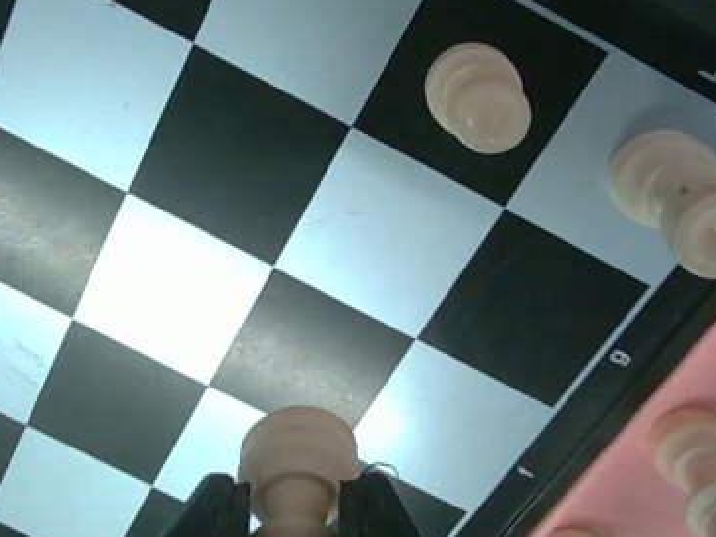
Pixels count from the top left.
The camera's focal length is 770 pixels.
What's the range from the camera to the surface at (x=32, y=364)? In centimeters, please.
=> ~16.1 centimeters
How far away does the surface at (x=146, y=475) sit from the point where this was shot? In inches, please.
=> ~6.8 inches
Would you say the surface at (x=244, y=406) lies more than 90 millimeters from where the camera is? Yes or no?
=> yes
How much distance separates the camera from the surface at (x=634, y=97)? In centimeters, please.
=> ~13.4 centimeters
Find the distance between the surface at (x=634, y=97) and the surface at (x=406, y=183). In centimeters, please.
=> ~4.1 centimeters
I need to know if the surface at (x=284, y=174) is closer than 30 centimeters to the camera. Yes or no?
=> yes
